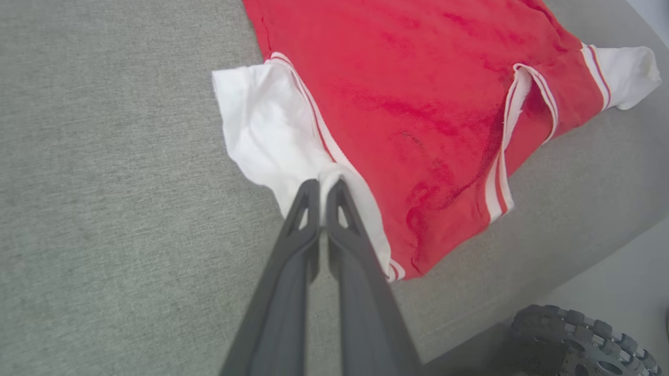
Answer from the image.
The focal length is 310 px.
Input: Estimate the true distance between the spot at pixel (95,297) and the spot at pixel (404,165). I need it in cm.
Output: ~19.5cm.
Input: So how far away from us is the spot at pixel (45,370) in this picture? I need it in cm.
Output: ~14.7cm.
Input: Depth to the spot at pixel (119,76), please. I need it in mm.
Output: ~192mm.
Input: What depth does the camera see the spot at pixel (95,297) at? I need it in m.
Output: ~0.159m.
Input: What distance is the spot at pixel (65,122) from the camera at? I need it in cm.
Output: ~17.5cm.
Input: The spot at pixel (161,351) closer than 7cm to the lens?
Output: Nope.
